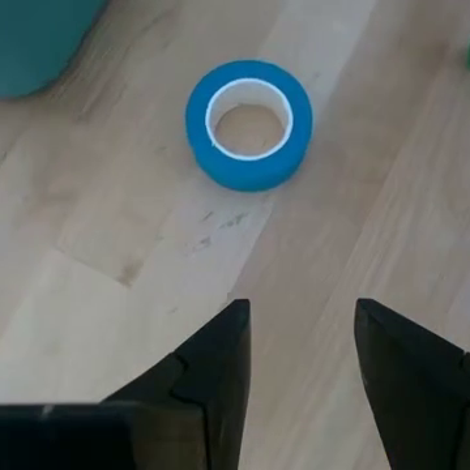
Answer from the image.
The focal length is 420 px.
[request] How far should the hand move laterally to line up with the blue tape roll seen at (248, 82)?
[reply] To line the gripper up with the blue tape roll seen at (248, 82), it needs to move 17mm to the left.
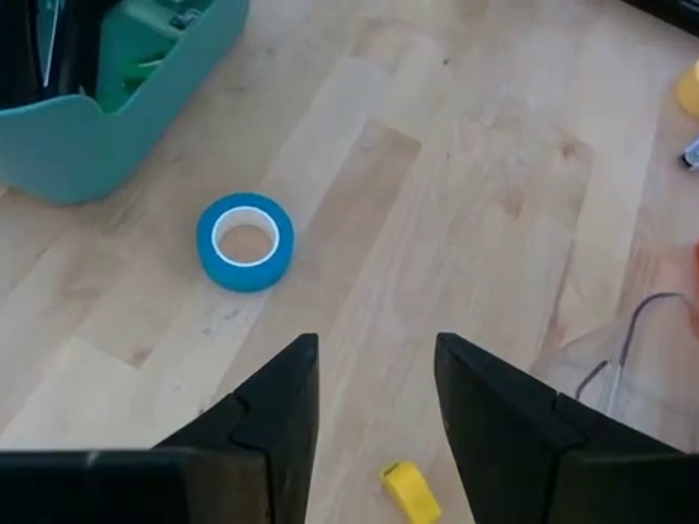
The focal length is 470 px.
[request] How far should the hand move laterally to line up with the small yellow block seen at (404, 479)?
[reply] To line the gripper up with the small yellow block seen at (404, 479), it needs to move 31mm to the right.
